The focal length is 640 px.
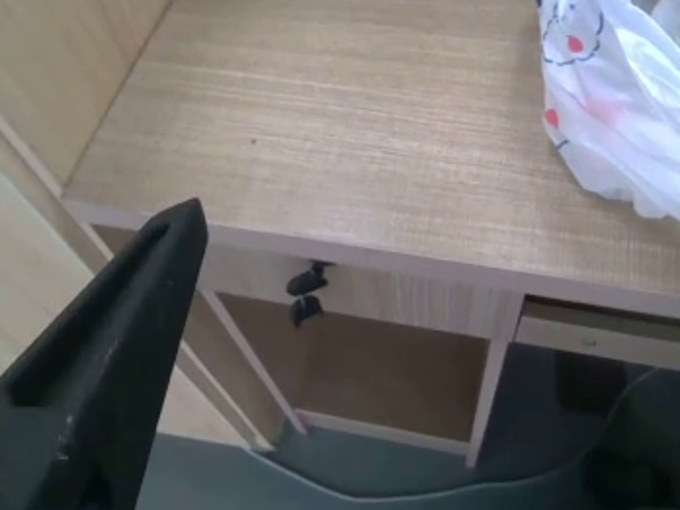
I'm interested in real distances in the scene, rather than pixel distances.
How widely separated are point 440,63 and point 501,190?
12.4cm

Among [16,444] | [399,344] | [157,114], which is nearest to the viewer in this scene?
[16,444]

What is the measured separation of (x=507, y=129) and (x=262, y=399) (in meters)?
0.625

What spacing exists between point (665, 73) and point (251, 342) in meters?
0.542

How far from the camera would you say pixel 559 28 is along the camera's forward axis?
36.4 centimetres

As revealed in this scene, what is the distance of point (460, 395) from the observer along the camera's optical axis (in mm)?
946

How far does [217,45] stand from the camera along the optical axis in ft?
1.662

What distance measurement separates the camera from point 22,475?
0.241ft

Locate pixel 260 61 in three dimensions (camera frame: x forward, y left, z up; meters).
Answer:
(0.494, 0.061, 0.148)

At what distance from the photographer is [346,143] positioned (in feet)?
1.461

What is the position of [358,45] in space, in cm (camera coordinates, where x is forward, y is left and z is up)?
(49.4, -1.4, 16.2)

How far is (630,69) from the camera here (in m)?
0.316

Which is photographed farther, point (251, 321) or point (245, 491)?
point (245, 491)

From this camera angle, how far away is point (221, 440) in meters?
1.029

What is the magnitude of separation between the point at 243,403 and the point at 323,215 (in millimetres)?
521

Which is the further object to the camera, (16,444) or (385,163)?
(385,163)

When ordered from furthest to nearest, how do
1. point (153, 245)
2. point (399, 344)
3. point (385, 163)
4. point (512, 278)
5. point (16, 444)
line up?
1. point (399, 344)
2. point (385, 163)
3. point (512, 278)
4. point (153, 245)
5. point (16, 444)

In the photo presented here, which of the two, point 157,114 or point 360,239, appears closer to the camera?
point 360,239

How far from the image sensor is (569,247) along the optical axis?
0.388m

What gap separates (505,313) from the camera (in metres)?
0.471

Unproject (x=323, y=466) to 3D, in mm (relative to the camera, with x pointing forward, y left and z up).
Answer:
(1046, 27, -342)

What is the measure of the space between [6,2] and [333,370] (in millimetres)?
711

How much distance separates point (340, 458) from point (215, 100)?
73.1 cm
